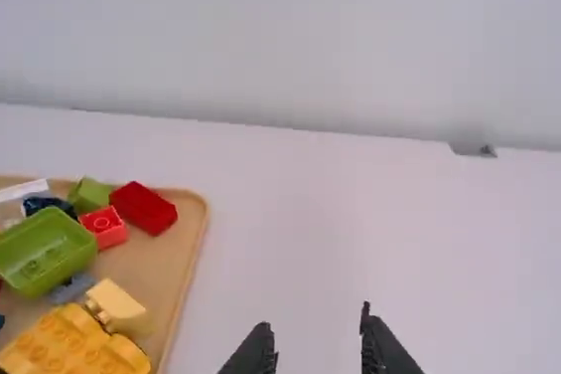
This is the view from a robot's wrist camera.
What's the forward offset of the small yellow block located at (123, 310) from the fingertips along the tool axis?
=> 15.2 cm
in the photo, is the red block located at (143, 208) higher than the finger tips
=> yes
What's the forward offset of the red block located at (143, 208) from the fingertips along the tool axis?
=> 26.8 cm
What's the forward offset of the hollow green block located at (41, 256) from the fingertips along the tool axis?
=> 18.6 cm
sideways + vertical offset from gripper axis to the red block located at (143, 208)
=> left by 17.2 cm and down by 10.3 cm
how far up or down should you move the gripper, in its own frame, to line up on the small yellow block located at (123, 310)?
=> down by 12.9 cm
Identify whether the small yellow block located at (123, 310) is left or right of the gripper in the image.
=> left
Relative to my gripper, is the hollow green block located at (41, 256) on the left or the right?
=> left
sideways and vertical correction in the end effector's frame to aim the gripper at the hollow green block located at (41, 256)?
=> left by 22.2 cm and down by 10.4 cm
